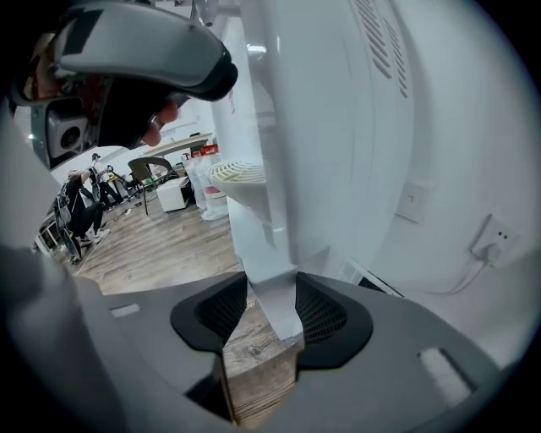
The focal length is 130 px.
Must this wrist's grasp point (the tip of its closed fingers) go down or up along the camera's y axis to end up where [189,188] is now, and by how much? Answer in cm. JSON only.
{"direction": "up", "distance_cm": 32.1}

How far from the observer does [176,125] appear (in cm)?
270.9

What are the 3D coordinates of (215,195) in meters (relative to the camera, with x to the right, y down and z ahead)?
(-0.404, -0.123, 0.877)

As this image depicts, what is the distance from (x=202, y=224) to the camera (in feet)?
2.892

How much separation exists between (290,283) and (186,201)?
144.5cm

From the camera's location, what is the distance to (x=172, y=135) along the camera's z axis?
9.082 feet

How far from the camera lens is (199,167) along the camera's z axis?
0.820m

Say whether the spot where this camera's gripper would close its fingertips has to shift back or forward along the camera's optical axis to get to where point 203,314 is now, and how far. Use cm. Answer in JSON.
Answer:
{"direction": "back", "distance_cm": 4.9}

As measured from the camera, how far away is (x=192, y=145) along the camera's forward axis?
1721 millimetres

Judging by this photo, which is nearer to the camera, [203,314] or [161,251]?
[203,314]

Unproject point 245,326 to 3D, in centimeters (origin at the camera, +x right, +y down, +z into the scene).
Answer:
(-8.2, 35.4, 31.7)

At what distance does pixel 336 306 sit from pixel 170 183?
1.607 metres

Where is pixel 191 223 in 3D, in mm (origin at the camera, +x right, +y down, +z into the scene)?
(-634, 87, 909)

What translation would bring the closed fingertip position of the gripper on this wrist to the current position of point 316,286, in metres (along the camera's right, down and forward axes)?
(0.039, 0.000, -0.025)

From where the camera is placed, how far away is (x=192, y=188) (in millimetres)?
1286

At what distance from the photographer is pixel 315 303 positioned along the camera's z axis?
0.260 ft

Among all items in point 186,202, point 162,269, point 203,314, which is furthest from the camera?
point 186,202

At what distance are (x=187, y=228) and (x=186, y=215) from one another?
0.862 ft

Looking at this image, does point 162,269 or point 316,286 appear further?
point 162,269

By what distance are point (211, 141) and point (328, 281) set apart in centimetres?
207.4

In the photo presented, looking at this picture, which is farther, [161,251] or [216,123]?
[161,251]

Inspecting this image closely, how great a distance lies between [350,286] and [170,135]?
4.551m

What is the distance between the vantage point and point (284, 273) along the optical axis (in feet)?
0.334

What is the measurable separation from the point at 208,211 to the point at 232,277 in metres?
0.969

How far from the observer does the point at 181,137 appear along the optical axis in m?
2.920

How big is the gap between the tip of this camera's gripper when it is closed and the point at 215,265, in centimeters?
55.5

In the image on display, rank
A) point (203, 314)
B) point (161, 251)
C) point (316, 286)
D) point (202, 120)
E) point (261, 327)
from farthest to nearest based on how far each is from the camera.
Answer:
point (202, 120) → point (161, 251) → point (261, 327) → point (316, 286) → point (203, 314)
